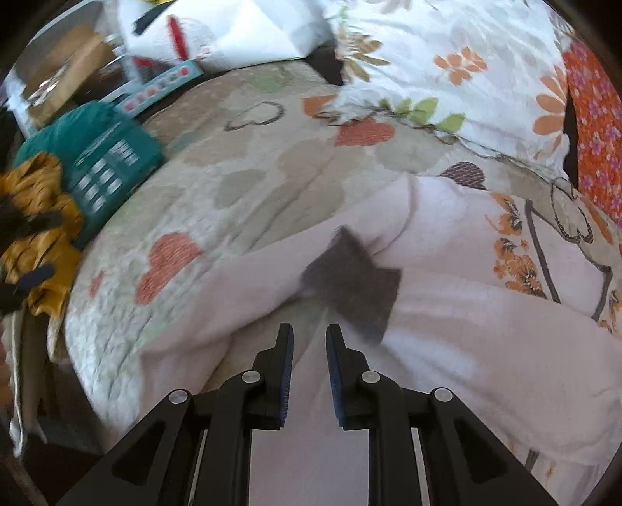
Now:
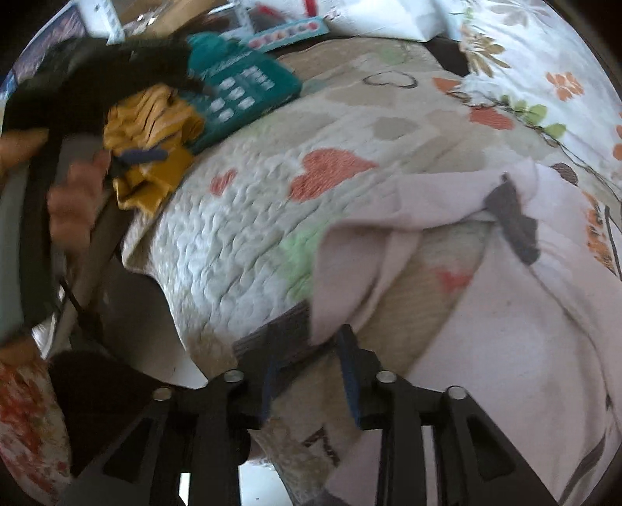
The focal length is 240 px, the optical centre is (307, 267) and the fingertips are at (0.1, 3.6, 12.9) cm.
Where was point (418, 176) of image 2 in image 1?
[235, 260]
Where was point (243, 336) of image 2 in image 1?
[126, 427]
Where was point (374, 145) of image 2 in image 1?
[210, 219]
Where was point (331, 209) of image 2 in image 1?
[161, 314]
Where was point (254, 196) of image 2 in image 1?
[115, 301]
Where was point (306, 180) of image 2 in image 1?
[149, 277]
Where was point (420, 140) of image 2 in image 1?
[258, 198]
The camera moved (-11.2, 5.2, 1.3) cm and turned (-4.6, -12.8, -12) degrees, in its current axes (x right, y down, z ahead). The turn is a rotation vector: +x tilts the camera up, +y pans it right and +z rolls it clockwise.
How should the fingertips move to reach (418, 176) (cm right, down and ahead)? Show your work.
Same point in image 1: (235, 260)
Lens distortion: too large to triangulate
Depth by eye ~ 18.3 cm
Right of the camera ~ 9.7 cm
Down from the camera ~ -8.0 cm
From the fingertips = (right, down, depth) - fingertips = (9.7, -8.0, 18.3) - (0.1, 3.6, 12.9) = (9.6, -11.6, 5.4) cm
If I closed now, would that point be between the fingertips? no
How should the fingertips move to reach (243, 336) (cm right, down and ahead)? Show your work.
Same point in image 1: (126, 427)
Lens distortion: too large to triangulate
Depth by eye ~ 17.2 cm
Right of the camera ~ -4.9 cm
Down from the camera ~ 5.2 cm
From the fingertips = (right, down, depth) - fingertips = (-4.9, 5.2, 17.2) - (0.1, 3.6, 12.9) = (-5.0, 1.6, 4.3) cm
If I closed now, would that point be between the fingertips? no
